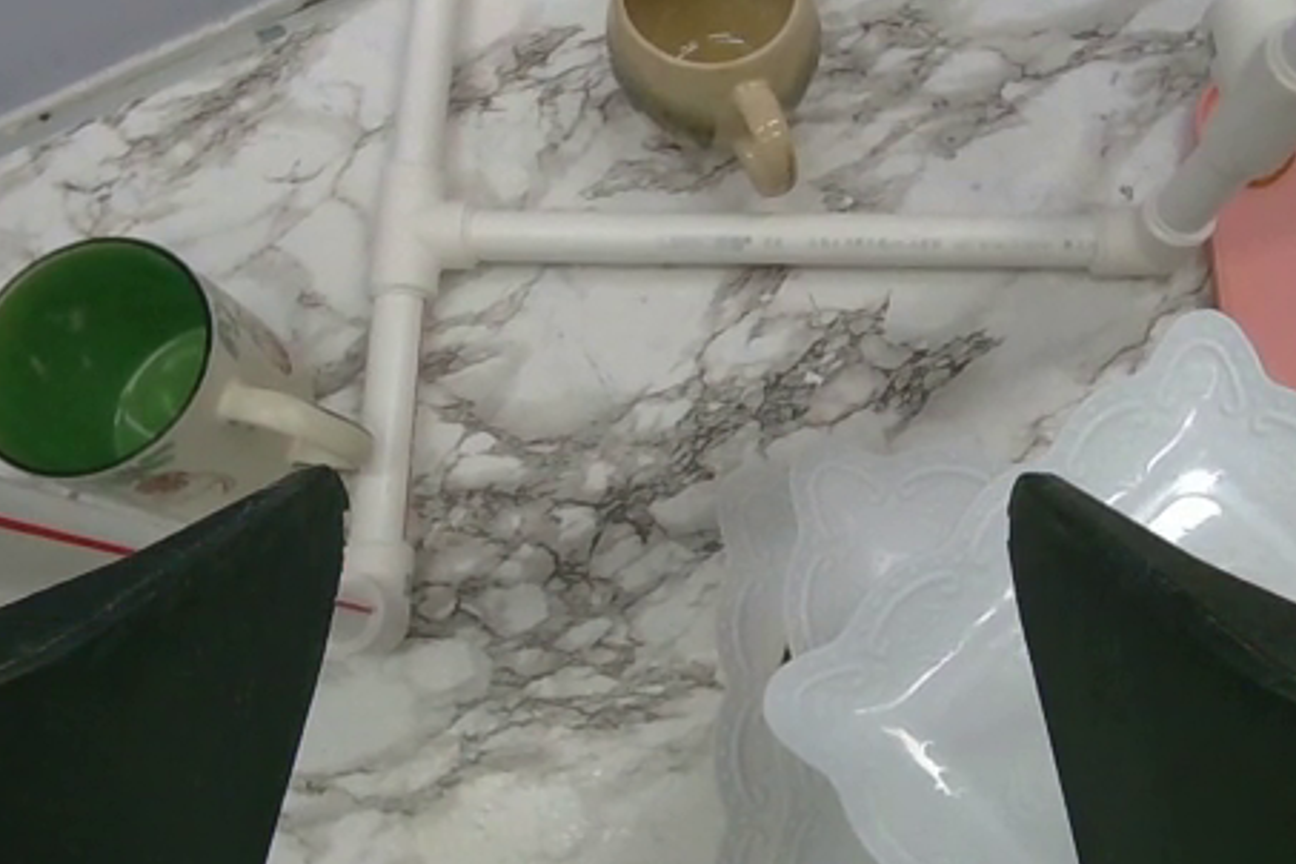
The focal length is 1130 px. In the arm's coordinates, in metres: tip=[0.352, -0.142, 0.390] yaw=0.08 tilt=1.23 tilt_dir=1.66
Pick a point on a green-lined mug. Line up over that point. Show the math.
Green-lined mug: pixel (121, 381)
Where the gripper would land: (741, 691)
Gap right in the image ≈ -0.278 m
Gap up in the image ≈ 0.133 m
Image right, in the arm's axes = (cos(yaw), sin(yaw)) = (cos(0.08), sin(0.08)) = (0.997, 0.080)
Image up, in the arm's axes = (-sin(yaw), cos(yaw)) = (-0.080, 0.997)
Move = gap right * image right + gap up * image up = -0.278 * (0.997, 0.080) + 0.133 * (-0.080, 0.997) = (-0.288, 0.110) m
Goal = tip + move = (0.352, -0.142) + (-0.288, 0.110) = (0.064, -0.032) m
Distance to move = sqrt((-0.288)^2 + 0.110^2) = 0.308 m
Lined up already (within 0.02 m)? 0.308 >= 0.02, so no
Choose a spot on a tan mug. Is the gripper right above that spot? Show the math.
Tan mug: pixel (710, 12)
Where the gripper would land: (741, 691)
Gap right in the image ≈ -0.011 m
Gap up in the image ≈ 0.318 m
Image right, in the arm's axes = (cos(yaw), sin(yaw)) = (cos(0.08), sin(0.08)) = (0.997, 0.080)
Image up, in the arm's axes = (-sin(yaw), cos(yaw)) = (-0.080, 0.997)
Move = gap right * image right + gap up * image up = -0.011 * (0.997, 0.080) + 0.318 * (-0.080, 0.997) = (-0.036, 0.316) m
Goal = tip + move = (0.352, -0.142) + (-0.036, 0.316) = (0.316, 0.174) m
Distance to move = sqrt((-0.036)^2 + 0.316^2) = 0.318 m
Lined up (within 0.02 m)? 0.318 >= 0.02, so no
